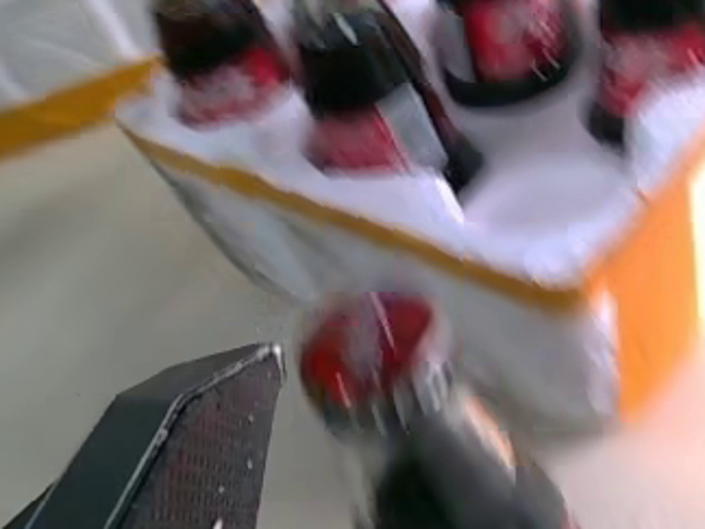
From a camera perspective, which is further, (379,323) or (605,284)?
(605,284)

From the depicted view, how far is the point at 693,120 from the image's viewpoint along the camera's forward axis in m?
0.272

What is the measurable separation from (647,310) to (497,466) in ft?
0.439

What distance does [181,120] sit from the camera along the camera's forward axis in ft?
1.265

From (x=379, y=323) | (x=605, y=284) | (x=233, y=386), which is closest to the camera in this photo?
(x=233, y=386)

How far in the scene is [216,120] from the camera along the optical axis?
37.3cm

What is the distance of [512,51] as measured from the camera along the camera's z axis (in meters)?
0.348

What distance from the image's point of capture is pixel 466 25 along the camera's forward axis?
0.346m

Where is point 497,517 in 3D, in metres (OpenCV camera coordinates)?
(0.029, 0.050, 0.165)

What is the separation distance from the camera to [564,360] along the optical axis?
0.267 metres

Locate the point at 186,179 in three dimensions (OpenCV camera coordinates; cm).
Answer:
(-7.0, -3.6, 38.6)

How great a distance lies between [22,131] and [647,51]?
453mm

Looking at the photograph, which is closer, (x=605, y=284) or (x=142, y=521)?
(x=142, y=521)

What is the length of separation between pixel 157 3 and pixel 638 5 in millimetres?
187

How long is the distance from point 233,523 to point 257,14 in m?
0.318

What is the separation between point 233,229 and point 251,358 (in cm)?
30.5

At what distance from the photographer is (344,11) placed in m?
0.295

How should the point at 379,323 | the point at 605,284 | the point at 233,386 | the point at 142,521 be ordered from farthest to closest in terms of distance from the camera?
the point at 605,284, the point at 379,323, the point at 233,386, the point at 142,521

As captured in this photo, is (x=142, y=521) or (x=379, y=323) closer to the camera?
(x=142, y=521)

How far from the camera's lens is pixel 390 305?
0.163m

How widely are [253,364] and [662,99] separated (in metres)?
0.234

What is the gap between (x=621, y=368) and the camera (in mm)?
281

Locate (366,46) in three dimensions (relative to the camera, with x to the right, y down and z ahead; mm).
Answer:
(6, -74, 301)
